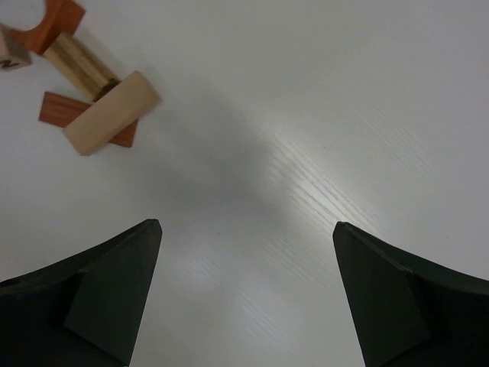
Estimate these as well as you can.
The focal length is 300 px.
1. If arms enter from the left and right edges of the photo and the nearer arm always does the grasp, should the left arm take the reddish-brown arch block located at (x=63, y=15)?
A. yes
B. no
A
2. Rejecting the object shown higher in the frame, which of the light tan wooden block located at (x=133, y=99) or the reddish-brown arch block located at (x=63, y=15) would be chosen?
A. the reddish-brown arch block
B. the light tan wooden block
B
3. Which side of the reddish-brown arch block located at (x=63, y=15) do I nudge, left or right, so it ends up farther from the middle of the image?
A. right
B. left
A
